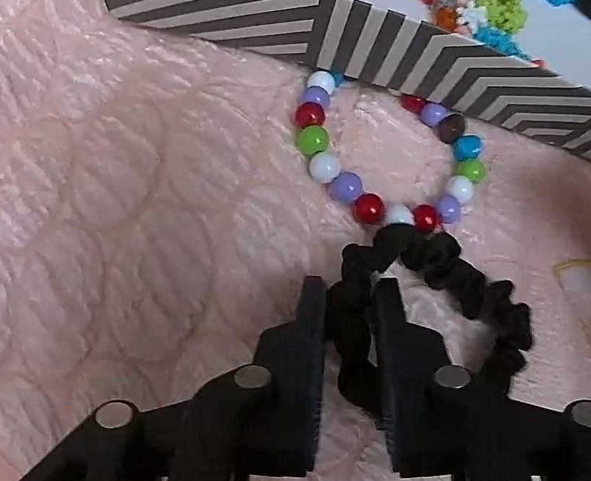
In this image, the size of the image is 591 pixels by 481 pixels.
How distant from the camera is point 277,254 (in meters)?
0.130

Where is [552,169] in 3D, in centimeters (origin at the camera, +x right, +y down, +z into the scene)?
(10.1, -2.6, 15.4)

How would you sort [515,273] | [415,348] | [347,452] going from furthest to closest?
[515,273], [347,452], [415,348]

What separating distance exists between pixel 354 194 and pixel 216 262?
45mm

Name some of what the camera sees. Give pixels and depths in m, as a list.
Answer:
- striped tray (426, 52): 0.125 m
- pink quilted bedspread (25, 220): 0.121 m
- black scrunchie (447, 293): 0.132 m

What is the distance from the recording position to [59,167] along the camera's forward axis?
0.418 feet

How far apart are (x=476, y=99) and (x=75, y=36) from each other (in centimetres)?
15.0

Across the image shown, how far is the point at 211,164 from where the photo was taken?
135 mm

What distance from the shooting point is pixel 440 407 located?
0.241ft

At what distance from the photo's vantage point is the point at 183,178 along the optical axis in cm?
13.2

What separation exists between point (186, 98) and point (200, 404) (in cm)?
10.2

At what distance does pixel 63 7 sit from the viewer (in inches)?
5.49

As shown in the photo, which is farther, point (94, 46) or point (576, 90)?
point (94, 46)

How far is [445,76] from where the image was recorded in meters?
0.133

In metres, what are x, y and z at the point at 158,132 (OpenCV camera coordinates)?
(-0.044, -0.033, 0.136)

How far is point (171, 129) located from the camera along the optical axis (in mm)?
137

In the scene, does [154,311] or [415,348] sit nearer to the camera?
[415,348]

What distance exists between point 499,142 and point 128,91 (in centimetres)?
13.6
